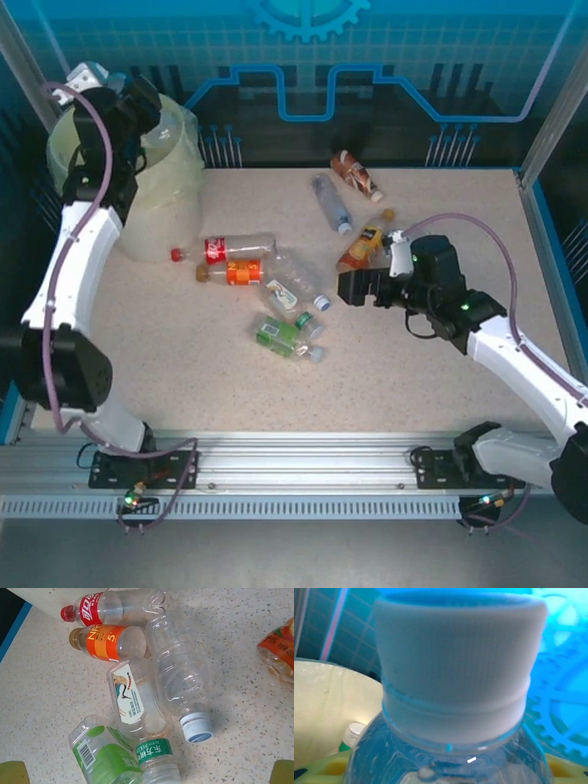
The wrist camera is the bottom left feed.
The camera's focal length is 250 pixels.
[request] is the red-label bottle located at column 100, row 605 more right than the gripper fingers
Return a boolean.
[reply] False
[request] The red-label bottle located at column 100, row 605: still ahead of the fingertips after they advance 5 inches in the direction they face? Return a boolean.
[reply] True
